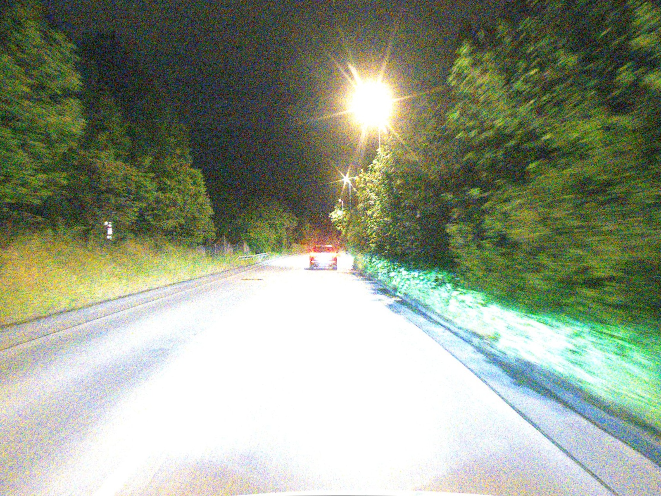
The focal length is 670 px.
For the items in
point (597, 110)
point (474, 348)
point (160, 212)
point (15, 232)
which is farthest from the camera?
point (160, 212)

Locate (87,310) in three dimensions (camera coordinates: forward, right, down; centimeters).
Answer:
(1485, -539, 131)

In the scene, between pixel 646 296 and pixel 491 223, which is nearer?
pixel 646 296

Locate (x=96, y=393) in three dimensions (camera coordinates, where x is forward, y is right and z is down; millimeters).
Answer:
(7150, -2488, 1475)

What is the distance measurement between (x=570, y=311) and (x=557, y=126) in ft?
10.3

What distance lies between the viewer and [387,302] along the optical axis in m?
18.6

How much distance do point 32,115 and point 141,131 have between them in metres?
14.4

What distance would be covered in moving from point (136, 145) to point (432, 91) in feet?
45.2

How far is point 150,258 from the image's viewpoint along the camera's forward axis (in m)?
27.3

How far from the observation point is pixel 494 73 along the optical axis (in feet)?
32.8

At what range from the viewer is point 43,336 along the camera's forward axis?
1158 cm

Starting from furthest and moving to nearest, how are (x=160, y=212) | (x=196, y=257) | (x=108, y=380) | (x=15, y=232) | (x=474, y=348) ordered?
(x=196, y=257) > (x=160, y=212) > (x=15, y=232) > (x=474, y=348) > (x=108, y=380)

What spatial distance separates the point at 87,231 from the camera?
19.4 meters

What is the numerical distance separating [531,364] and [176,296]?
1454cm

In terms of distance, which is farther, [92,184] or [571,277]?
[92,184]

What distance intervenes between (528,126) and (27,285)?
1042 cm

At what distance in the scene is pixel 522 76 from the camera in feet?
36.7

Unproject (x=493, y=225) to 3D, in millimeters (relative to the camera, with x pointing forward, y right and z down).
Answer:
(10068, 2462, -331)

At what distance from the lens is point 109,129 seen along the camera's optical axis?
21720 mm

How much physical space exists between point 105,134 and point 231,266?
59.2 ft

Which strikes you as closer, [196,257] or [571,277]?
[571,277]

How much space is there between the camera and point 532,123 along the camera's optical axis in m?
9.61

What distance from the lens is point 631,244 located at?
18.9 ft
